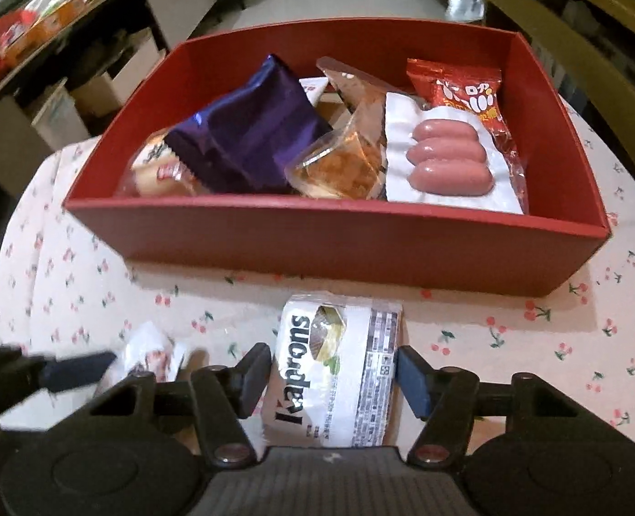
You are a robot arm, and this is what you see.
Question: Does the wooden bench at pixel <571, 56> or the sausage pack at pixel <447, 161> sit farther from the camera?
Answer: wooden bench

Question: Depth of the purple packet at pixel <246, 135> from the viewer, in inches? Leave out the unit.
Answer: 7

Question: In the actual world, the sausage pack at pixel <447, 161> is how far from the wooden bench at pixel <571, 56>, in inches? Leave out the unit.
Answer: 13

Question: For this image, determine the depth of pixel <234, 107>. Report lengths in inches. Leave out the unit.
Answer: 7

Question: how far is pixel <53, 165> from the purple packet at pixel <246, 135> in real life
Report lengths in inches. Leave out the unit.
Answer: 12

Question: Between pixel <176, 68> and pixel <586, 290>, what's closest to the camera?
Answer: pixel <586, 290>

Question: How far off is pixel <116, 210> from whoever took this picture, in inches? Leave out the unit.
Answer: 6

